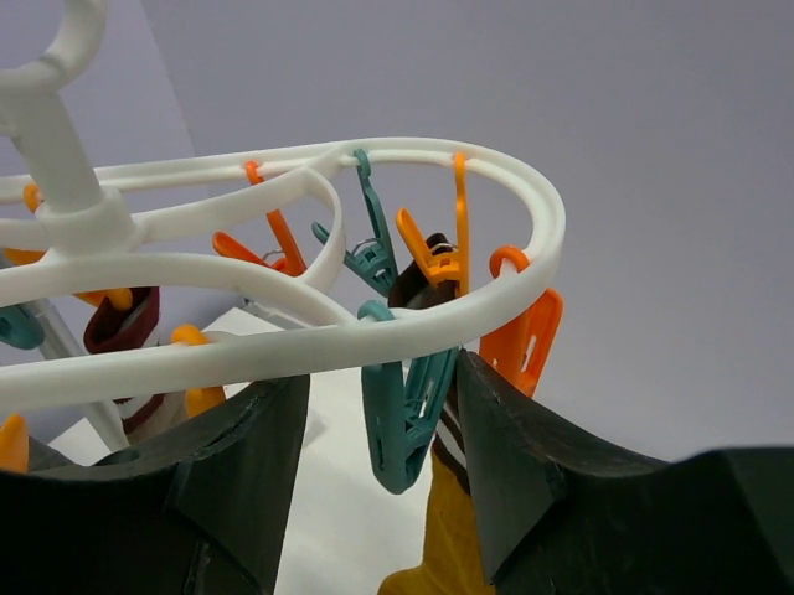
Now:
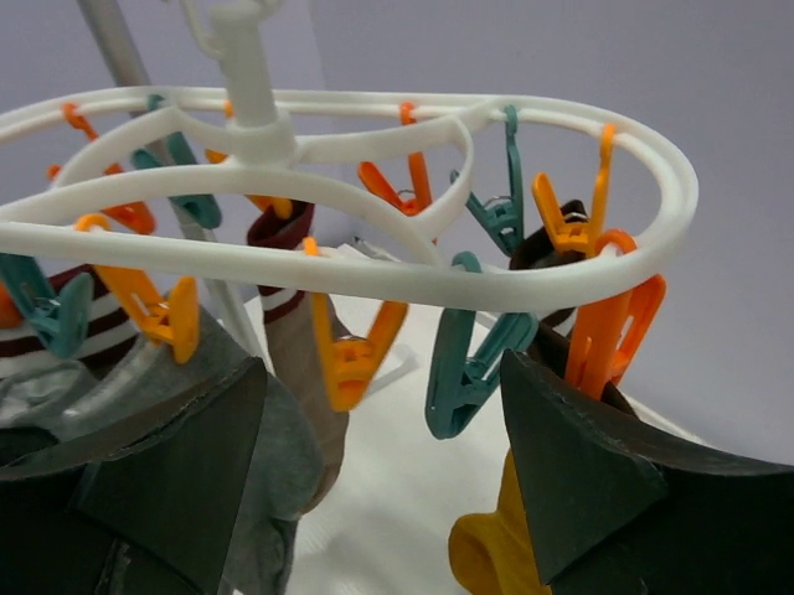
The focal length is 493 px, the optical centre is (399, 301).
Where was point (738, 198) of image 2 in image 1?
[600, 227]
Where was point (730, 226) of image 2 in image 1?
[597, 252]
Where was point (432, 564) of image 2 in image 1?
out of view
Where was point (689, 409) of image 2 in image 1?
[591, 427]
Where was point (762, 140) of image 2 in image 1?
[610, 174]
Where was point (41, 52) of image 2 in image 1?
out of view
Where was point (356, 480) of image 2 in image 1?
hidden
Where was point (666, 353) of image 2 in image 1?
[562, 377]
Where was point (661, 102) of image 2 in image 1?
[520, 145]
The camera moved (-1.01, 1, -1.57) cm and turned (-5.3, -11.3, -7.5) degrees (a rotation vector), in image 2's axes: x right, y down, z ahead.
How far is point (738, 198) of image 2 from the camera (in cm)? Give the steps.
Match in image 1: (600, 227)
Lens distortion: small
Without the rotation = (600, 227) rotated by (5.3, 11.3, 7.5) degrees = (742, 206)
Disparity in y = 206 - 198 = 8 px, too small to triangulate
Depth ≈ 38.0 cm
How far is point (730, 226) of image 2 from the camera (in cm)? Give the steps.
Match in image 1: (597, 252)
Lens distortion: small
Without the rotation = (597, 252) rotated by (5.3, 11.3, 7.5) degrees = (733, 234)
Disparity in y = 234 - 226 = 8 px, too small to triangulate
Depth ≈ 39.8 cm
